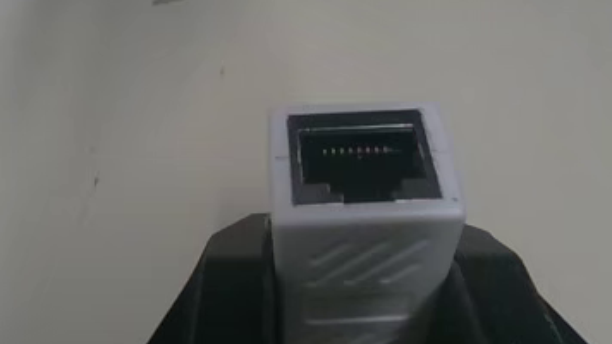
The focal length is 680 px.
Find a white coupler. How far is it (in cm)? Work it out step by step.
Position in the image: (361, 224)
Opposite edges: (274, 241), (460, 236)
Size in pixels = √((460 - 274)² + (241 - 236)²) = 186 px
Real size ≈ 2.0 cm
Distance = focal length × real size / size in pixels = 680 × 2.0 / 186 = 7.3 cm
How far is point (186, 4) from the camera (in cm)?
14.3
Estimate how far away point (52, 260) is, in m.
0.10
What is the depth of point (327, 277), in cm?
7.6
